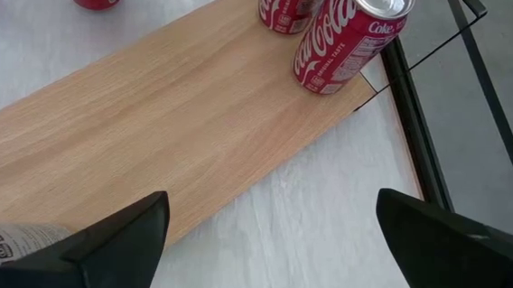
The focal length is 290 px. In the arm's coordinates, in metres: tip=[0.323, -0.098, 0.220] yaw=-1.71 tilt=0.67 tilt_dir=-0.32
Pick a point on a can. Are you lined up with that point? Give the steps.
Can: pixel (359, 22)
Where the gripper would land if it went straight down: (225, 235)
Gap right in the picture ≈ 0.086 m
Gap up in the picture ≈ 0.149 m
Picture right, in the arm's axes = (cos(yaw), sin(yaw)) = (cos(-1.71), sin(-1.71)) = (-0.139, -0.990)
Picture up, in the arm's axes = (-sin(yaw), cos(yaw)) = (0.990, -0.139)
Move = gap right × picture right + gap up × picture up = 0.086 × (-0.139, -0.990) + 0.149 × (0.990, -0.139) = (0.136, -0.106) m
New position = tip + move = (0.323, -0.098) + (0.136, -0.106) = (0.459, -0.204) m
Distance to move = √(0.136² + (-0.106)²) = 0.172 m
Lined up (within 0.02 m)? 0.172 ≥ 0.02, so no
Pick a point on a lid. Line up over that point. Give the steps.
Lid: pixel (386, 11)
Where the gripper would land if it went straight down: (225, 235)
Gap right in the picture ≈ 0.102 m
Gap up in the picture ≈ 0.153 m
Picture right, in the arm's axes = (cos(yaw), sin(yaw)) = (cos(-1.71), sin(-1.71)) = (-0.139, -0.990)
Picture up, in the arm's axes = (-sin(yaw), cos(yaw)) = (0.990, -0.139)
Move = gap right × picture right + gap up × picture up = 0.102 × (-0.139, -0.990) + 0.153 × (0.990, -0.139) = (0.137, -0.122) m
New position = tip + move = (0.323, -0.098) + (0.137, -0.122) = (0.460, -0.220) m
Distance to move = √(0.137² + (-0.122)²) = 0.183 m
Already lined up (within 0.02 m)? 0.183 ≥ 0.02, so no
